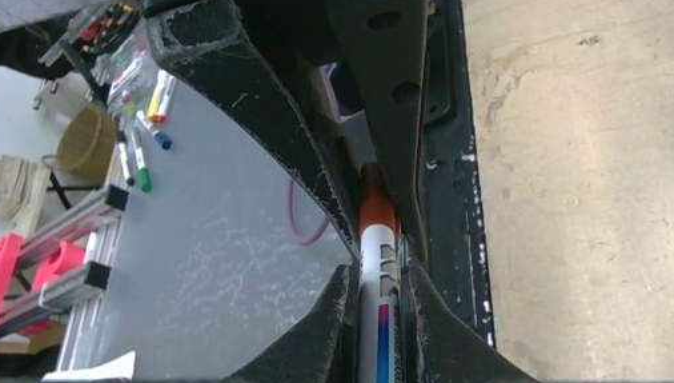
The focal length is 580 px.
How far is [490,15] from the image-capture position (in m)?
0.45

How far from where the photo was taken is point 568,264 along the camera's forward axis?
0.32 metres

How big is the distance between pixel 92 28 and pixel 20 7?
62.76 inches

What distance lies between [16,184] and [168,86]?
1.89 m

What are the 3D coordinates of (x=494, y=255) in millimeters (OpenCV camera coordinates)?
(100, 40, 356)

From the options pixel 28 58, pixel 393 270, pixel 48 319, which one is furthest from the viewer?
pixel 28 58

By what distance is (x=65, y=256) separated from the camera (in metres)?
0.79

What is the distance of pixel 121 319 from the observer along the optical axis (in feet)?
2.14

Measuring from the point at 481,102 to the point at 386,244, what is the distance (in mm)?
283

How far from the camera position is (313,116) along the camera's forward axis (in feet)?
0.53

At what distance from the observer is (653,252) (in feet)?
0.94

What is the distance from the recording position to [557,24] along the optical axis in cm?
39.5

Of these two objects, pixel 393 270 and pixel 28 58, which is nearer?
pixel 393 270

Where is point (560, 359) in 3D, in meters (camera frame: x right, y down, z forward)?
(0.121, 0.091, 0.299)

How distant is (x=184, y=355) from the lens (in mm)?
540

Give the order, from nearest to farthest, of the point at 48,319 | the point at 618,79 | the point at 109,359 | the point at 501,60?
the point at 618,79, the point at 501,60, the point at 109,359, the point at 48,319

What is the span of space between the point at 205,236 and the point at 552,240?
371mm

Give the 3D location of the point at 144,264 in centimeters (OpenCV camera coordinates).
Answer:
(-21.4, 8.3, 66.5)

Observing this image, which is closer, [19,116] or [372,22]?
[372,22]

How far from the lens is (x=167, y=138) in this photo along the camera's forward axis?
0.75 m

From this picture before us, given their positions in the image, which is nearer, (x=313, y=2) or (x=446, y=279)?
(x=313, y=2)

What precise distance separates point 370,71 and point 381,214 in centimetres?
4.9

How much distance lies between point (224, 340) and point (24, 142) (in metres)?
2.54
